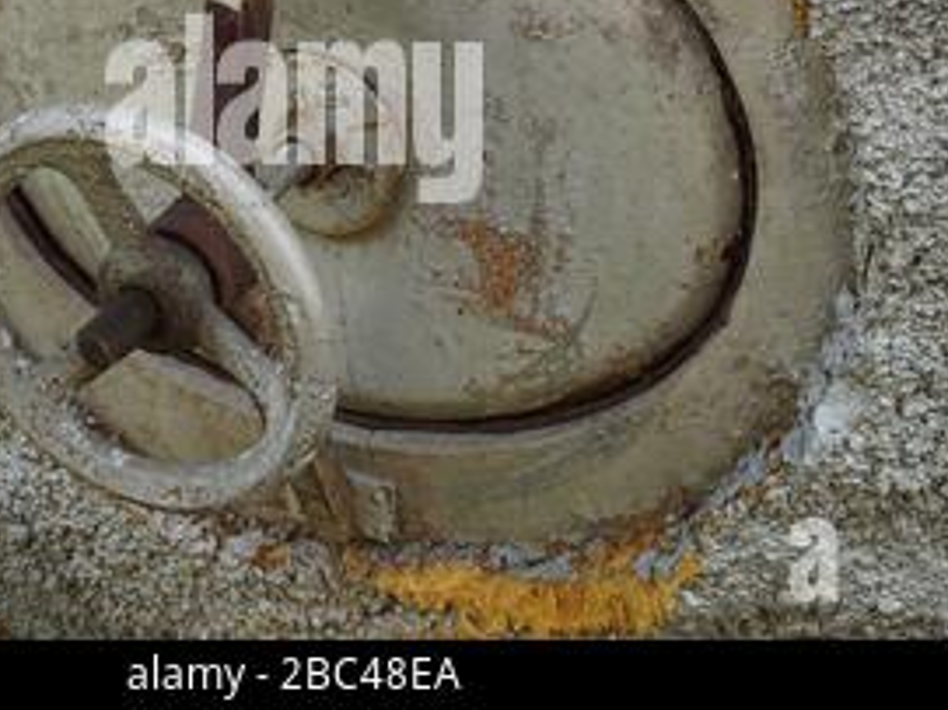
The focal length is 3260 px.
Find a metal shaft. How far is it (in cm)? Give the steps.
Pixel: (141, 309)
Opposite edges: (82, 358), (309, 166)
Apparent size = sqrt((309 - 82)^2 + (358 - 166)^2) = 297 px
Physical size: about 16.2 cm
Depth = focal length * physical size / apparent size = 3260 * 16.2 / 297 = 177.8 cm
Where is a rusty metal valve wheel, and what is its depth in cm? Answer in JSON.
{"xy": [173, 292], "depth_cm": 177.1}
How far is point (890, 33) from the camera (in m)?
1.752
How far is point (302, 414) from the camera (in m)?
1.710
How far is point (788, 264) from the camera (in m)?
1.869
